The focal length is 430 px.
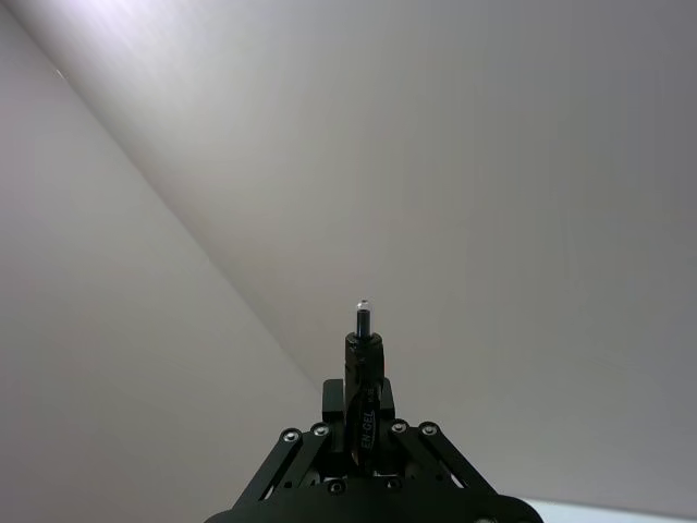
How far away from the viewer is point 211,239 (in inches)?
31.20

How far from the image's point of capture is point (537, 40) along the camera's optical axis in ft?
0.86

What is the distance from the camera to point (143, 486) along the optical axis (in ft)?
2.26

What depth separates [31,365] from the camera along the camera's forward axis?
66.3 cm

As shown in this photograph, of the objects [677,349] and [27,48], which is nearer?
[677,349]

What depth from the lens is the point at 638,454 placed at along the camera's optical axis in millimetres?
402

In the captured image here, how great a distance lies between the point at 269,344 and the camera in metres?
0.87

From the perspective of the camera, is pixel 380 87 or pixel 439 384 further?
pixel 439 384

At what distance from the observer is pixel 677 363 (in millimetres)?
326

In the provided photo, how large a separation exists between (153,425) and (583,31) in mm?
783

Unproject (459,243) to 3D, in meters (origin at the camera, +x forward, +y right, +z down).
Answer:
(0.396, 0.105, -0.017)

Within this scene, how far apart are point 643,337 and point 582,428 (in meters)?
0.15

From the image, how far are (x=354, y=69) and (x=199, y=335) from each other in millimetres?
605

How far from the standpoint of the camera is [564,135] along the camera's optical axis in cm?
28.3

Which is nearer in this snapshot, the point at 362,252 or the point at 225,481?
the point at 362,252

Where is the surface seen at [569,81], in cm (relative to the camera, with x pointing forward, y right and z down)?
(26.2, 13.8, -11.2)

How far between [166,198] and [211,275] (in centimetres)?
17.1
